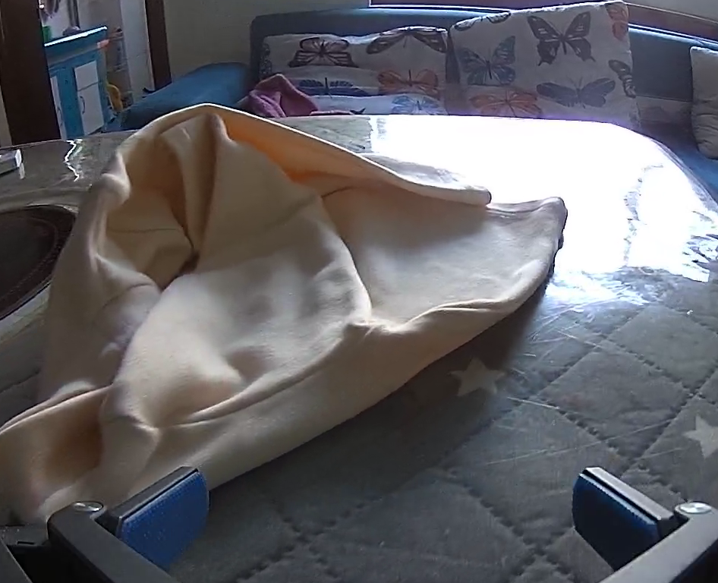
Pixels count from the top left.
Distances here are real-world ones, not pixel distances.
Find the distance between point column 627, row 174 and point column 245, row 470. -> 0.404 m
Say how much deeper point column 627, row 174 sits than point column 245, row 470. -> 0.252 m
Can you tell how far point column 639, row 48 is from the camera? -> 1.666 m
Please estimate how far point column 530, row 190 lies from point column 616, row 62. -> 1.558 m
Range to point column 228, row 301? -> 0.255 m
